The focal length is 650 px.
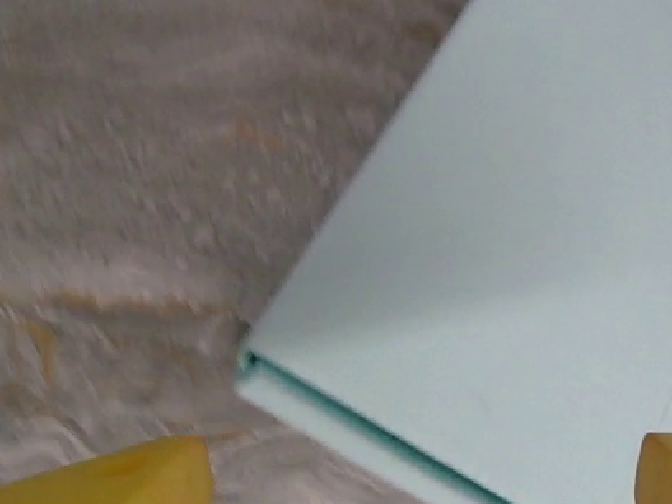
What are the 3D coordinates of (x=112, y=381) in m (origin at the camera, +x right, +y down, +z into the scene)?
(-0.059, 0.035, 0.182)

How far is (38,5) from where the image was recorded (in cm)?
18.0

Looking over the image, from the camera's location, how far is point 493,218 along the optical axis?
155mm

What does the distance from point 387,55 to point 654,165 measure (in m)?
0.084

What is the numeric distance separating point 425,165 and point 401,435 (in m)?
0.064

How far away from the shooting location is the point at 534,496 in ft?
0.511

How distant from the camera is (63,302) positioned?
0.181 metres

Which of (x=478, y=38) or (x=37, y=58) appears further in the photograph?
(x=37, y=58)

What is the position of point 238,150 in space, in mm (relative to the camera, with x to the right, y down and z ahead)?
(-27, -29, 188)

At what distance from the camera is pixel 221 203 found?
0.187 m

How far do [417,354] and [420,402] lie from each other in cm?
1.1

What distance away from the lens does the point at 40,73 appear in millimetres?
180

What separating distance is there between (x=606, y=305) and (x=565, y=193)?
0.031 meters

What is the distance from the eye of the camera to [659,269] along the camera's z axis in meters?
0.162

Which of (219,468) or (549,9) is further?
(219,468)

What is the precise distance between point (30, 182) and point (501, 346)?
130mm

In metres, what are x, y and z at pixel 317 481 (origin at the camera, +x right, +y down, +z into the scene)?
(-0.005, 0.066, 0.191)

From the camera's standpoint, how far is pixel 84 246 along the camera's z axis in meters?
0.181

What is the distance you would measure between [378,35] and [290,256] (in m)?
0.072

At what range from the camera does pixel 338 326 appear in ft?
0.488

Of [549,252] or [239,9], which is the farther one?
[239,9]
